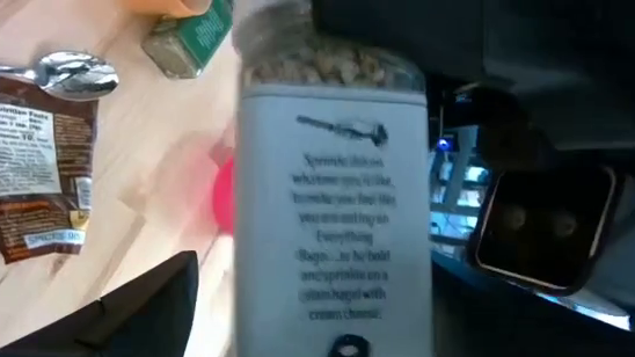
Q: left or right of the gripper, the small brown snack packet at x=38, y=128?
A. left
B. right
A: A
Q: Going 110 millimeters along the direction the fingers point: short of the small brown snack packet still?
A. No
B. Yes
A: B
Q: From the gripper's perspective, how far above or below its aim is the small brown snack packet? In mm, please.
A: up: 15 millimeters
